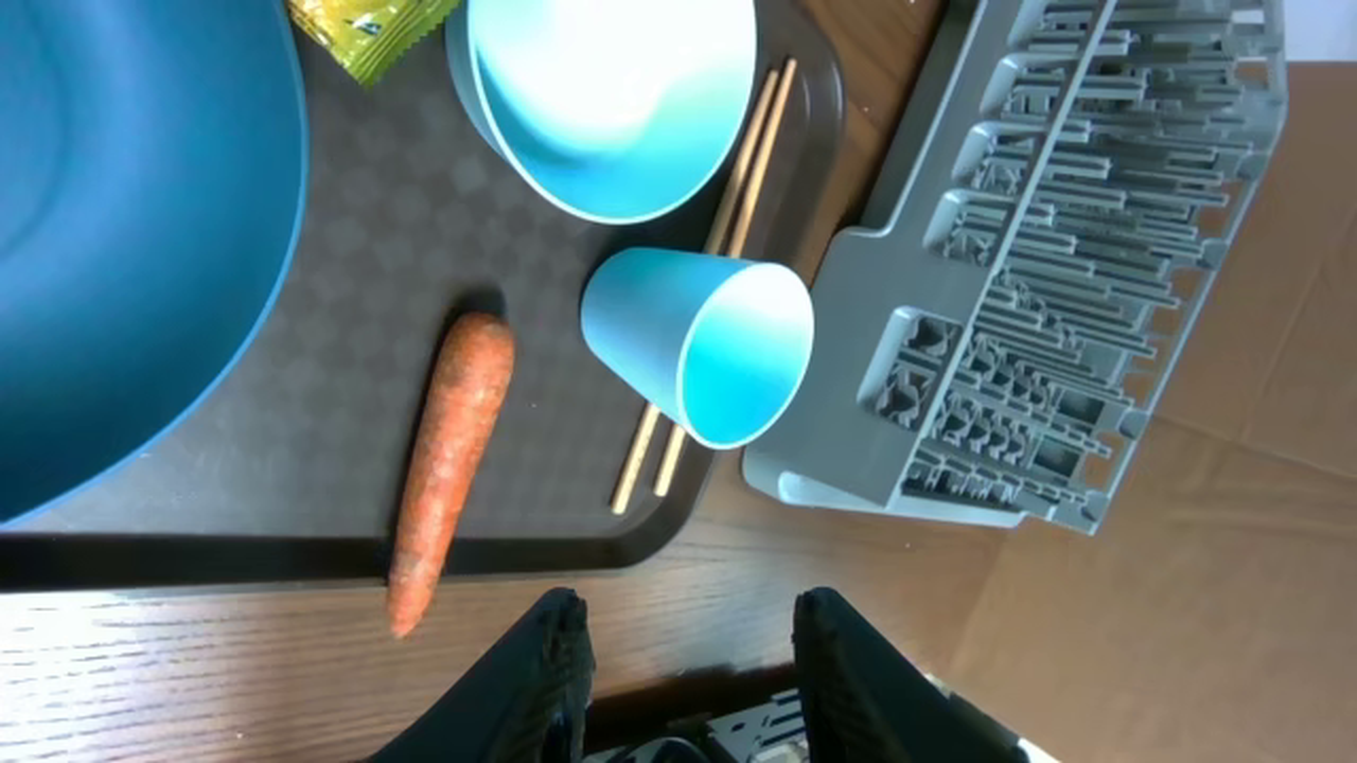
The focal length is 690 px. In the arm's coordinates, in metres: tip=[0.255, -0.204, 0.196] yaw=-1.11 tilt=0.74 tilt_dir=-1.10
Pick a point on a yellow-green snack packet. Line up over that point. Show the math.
Yellow-green snack packet: at (365, 30)
Spot straight below the gripper: (279, 284)
Error right in the image: about 0.031 m
Error up in the image: about 0.076 m
Image right, in the arm's axes = (cos(yaw), sin(yaw)) = (cos(-1.11), sin(-1.11)) = (0.445, -0.896)
Image up, in the arm's axes = (-sin(yaw), cos(yaw)) = (0.896, 0.445)
Move = error right * image right + error up * image up = 0.031 * (0.445, -0.896) + 0.076 * (0.896, 0.445) = (0.082, 0.006) m
New position = tip + move = (0.255, -0.204) + (0.082, 0.006) = (0.337, -0.198) m
Length of the move = sqrt(0.082^2 + 0.006^2) = 0.082 m
Lined up before the move (within 0.02 m)? 0.082 >= 0.02, so no
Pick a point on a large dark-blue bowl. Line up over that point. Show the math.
Large dark-blue bowl: at (153, 107)
Spot straight below the gripper: (279, 284)
Error right in the image: about -0.022 m
Error up in the image: about 0.058 m
Image right, in the arm's axes = (cos(yaw), sin(yaw)) = (cos(-1.11), sin(-1.11)) = (0.445, -0.896)
Image up, in the arm's axes = (-sin(yaw), cos(yaw)) = (0.896, 0.445)
Move = error right * image right + error up * image up = -0.022 * (0.445, -0.896) + 0.058 * (0.896, 0.445) = (0.042, 0.046) m
New position = tip + move = (0.255, -0.204) + (0.042, 0.046) = (0.297, -0.158) m
Length of the move = sqrt(0.042^2 + 0.046^2) = 0.062 m
Lined up before the move (within 0.02 m)? 0.062 >= 0.02, so no
